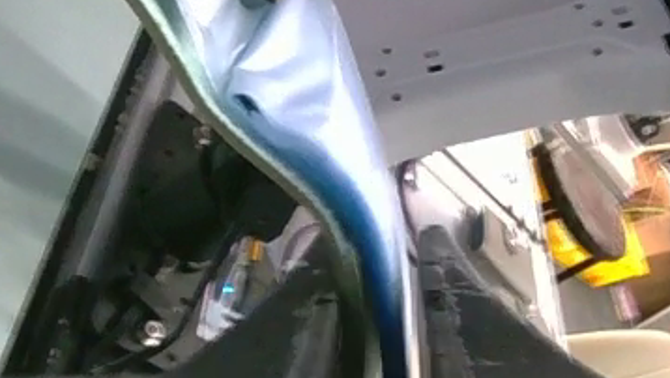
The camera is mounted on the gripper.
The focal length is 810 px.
[request] I want the depth gap: how far behind pixel (x=296, y=163) is pixel (x=242, y=199)?
[reply] 13.8 inches.
[request] I want the depth gap: how far behind pixel (x=115, y=320) is pixel (x=639, y=238)?
[reply] 126.3 inches.
[request] From where this photo was taken, how far away is pixel (x=133, y=246)?
[reply] 19.2 inches.
[request] What distance separates pixel (x=66, y=371) from the camera?
[reply] 16.8 inches.
[request] How far does pixel (x=100, y=135) lie from the point of view of this shot?
[reply] 20.7 inches.
